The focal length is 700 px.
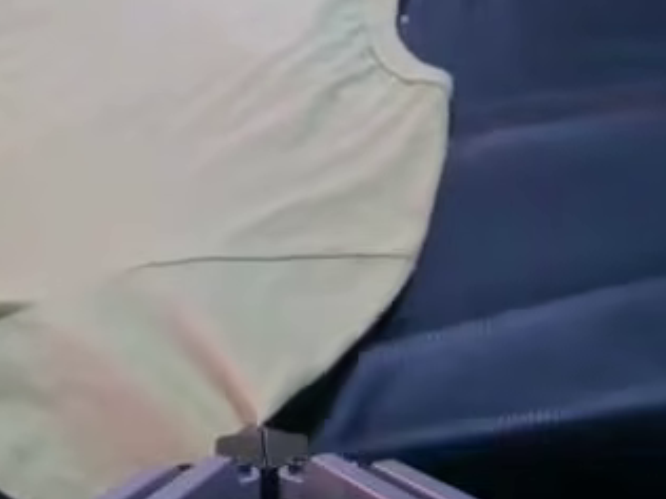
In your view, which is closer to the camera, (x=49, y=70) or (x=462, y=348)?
(x=462, y=348)

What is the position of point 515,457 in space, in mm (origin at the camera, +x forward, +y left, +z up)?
(257, -64, -75)

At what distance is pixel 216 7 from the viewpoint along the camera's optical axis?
18.27 inches

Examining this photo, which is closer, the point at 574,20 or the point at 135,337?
the point at 135,337

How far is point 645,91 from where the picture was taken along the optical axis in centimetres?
37.3

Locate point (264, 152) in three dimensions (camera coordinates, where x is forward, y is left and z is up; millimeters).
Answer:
(362, 37, 50)

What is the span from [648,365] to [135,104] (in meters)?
0.29

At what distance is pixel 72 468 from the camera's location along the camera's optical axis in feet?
0.84

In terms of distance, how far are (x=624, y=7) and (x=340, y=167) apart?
199 millimetres

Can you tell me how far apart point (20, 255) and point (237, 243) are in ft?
0.36

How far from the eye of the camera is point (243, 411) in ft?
0.91

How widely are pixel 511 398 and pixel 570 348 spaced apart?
32 mm

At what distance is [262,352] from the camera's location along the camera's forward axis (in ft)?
0.93

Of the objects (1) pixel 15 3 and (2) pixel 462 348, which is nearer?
(2) pixel 462 348

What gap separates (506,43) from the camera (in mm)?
412

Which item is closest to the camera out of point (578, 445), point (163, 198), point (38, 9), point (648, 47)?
point (578, 445)

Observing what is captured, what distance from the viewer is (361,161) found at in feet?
1.16

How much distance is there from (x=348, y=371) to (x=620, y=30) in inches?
10.23

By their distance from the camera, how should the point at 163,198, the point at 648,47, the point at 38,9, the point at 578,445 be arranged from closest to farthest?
1. the point at 578,445
2. the point at 163,198
3. the point at 648,47
4. the point at 38,9

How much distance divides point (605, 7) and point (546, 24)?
3.5 cm

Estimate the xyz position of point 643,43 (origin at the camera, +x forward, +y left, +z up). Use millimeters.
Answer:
(400, -162, 109)

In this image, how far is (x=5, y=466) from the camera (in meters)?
0.25

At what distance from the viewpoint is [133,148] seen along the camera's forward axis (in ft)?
1.23
